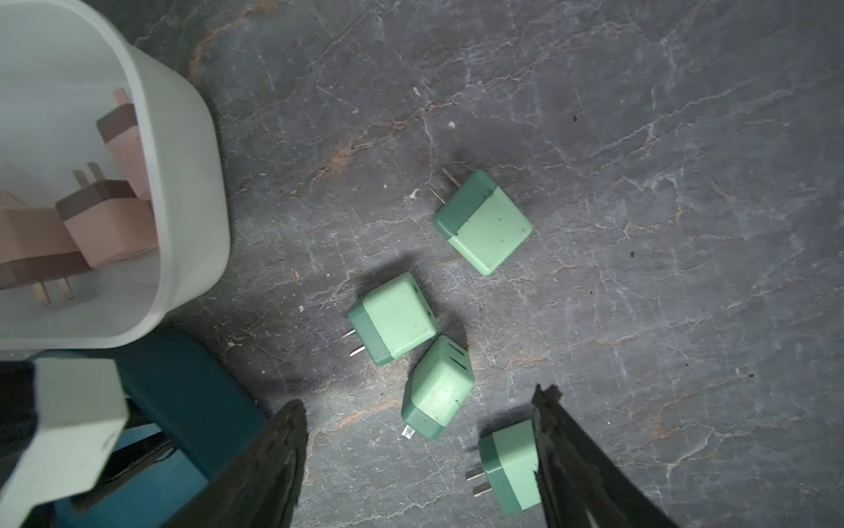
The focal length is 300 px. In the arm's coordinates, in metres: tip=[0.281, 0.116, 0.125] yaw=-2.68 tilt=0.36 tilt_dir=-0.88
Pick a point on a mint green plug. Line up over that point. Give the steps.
Mint green plug: pixel (441, 383)
Going straight down, the gripper lands at: (430, 327)
Error right in the image ≈ 0.007 m
Error up in the image ≈ -0.028 m
Image right, in the arm's axes = (cos(yaw), sin(yaw)) = (cos(-2.68), sin(-2.68)) = (-0.895, -0.445)
Image up, in the arm's axes = (-sin(yaw), cos(yaw)) = (0.445, -0.895)
Move = error right × image right + error up × image up = 0.007 × (-0.895, -0.445) + (-0.028) × (0.445, -0.895) = (-0.019, 0.022) m
New position = tip + move = (0.281, 0.116) + (-0.019, 0.022) = (0.262, 0.138) m
Length of the move = √((-0.019)² + 0.022²) = 0.029 m
Lined up before moving (within 0.02 m)? 0.029 ≥ 0.02, so no
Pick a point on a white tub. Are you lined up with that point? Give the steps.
White tub: pixel (68, 59)
Going straight down, the gripper lands at: (430, 327)
Error right in the image ≈ -0.240 m
Error up in the image ≈ 0.156 m
Image right, in the arm's axes = (cos(yaw), sin(yaw)) = (cos(-2.68), sin(-2.68)) = (-0.895, -0.445)
Image up, in the arm's axes = (-sin(yaw), cos(yaw)) = (0.445, -0.895)
Move = error right × image right + error up × image up = -0.240 × (-0.895, -0.445) + 0.156 × (0.445, -0.895) = (0.284, -0.033) m
New position = tip + move = (0.281, 0.116) + (0.284, -0.033) = (0.565, 0.083) m
Length of the move = √(0.284² + (-0.033)²) = 0.286 m
Lined up (within 0.02 m)? 0.286 ≥ 0.02, so no
